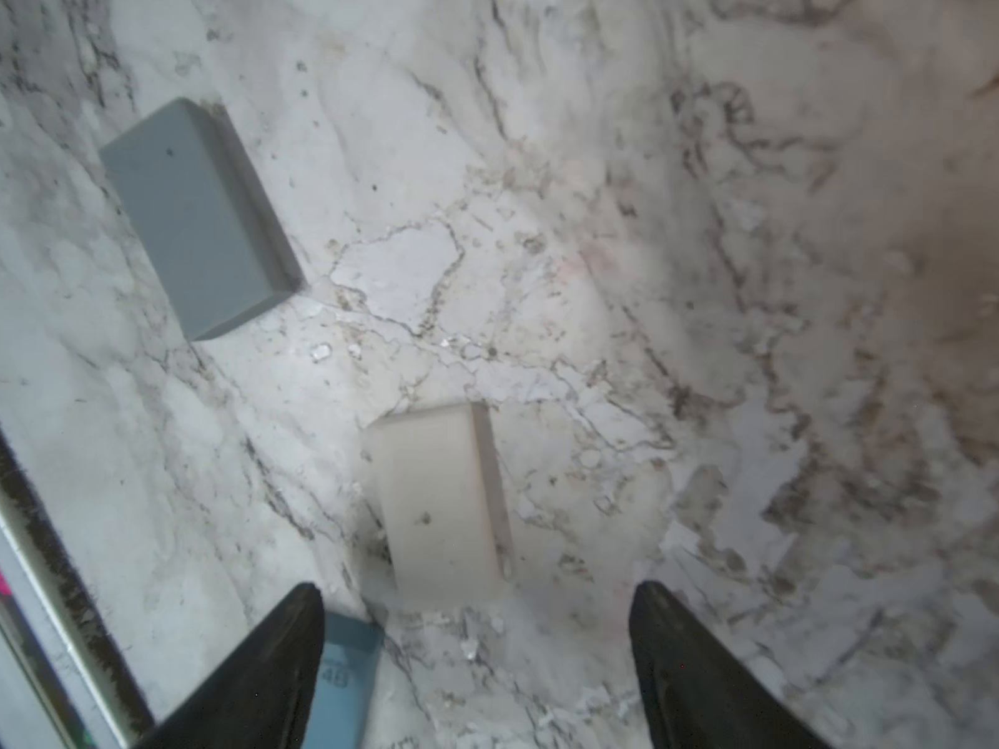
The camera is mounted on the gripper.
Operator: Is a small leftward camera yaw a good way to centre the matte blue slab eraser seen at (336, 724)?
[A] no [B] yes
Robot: [B]
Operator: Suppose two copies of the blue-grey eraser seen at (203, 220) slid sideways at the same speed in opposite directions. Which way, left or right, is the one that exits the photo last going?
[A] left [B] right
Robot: [B]
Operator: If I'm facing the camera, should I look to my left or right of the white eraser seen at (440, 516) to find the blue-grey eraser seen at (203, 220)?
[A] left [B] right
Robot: [B]
